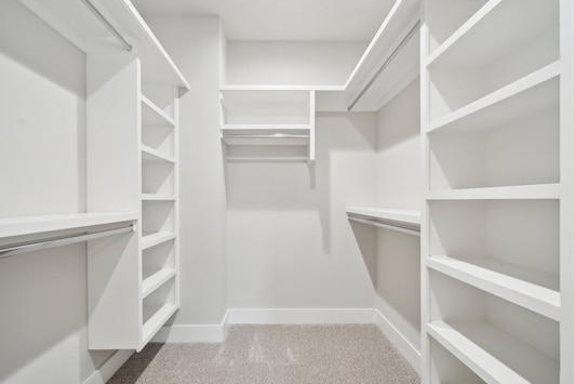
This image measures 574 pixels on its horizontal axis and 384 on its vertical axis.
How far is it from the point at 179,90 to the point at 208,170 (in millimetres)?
639

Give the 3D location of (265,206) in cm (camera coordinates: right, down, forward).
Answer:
(-20, 13, 241)

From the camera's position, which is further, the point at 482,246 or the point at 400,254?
the point at 400,254

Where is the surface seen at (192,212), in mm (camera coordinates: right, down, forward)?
(-721, 159, 2043)

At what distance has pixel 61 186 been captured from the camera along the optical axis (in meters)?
1.23

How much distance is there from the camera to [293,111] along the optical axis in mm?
2406

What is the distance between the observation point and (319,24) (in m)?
2.19

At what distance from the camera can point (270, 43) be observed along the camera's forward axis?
2425mm

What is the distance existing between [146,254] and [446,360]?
6.29ft

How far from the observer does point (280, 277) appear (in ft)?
7.86

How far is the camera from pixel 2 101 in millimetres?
979

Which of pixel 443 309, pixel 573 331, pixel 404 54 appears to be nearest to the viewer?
pixel 573 331

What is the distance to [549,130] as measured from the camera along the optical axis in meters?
0.94

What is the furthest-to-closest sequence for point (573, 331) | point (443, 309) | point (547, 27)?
1. point (443, 309)
2. point (547, 27)
3. point (573, 331)

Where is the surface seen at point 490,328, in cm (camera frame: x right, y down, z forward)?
(81, 55, 111)

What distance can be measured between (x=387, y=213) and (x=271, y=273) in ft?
4.13

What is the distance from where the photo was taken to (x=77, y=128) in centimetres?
135

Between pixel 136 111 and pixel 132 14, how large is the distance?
429 millimetres

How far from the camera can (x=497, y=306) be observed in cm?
111

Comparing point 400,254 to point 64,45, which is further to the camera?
point 400,254

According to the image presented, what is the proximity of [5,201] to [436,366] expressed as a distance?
5.90 ft

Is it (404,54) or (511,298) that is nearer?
(511,298)

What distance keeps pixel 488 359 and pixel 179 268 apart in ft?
6.06
